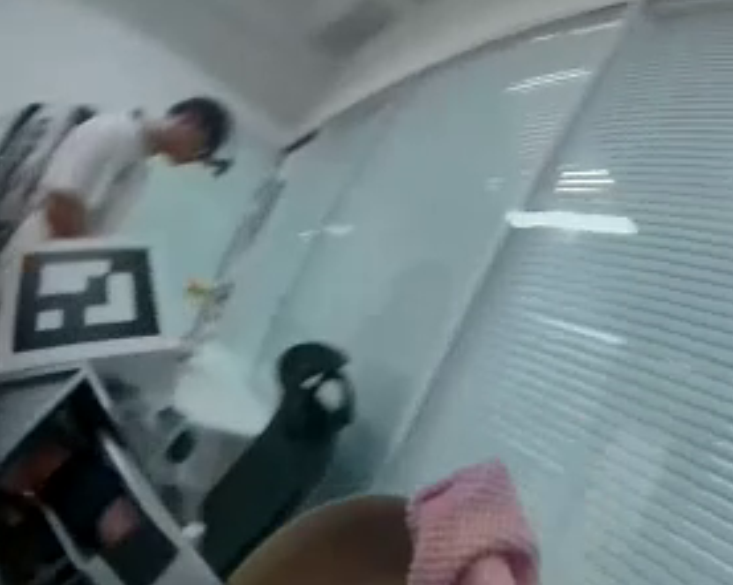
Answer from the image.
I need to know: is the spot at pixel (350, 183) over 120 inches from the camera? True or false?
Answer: False.
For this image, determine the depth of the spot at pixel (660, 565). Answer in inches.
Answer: Approximately 11.4 inches.
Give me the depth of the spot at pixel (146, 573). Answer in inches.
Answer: Approximately 3.9 inches.
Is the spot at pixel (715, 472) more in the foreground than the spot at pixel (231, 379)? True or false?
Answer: True.
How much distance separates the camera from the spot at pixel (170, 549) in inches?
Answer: Approximately 4.2 inches.
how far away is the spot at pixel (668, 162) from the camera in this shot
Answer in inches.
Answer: Approximately 22.9 inches.
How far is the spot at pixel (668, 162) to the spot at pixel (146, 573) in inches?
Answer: Approximately 31.8 inches.
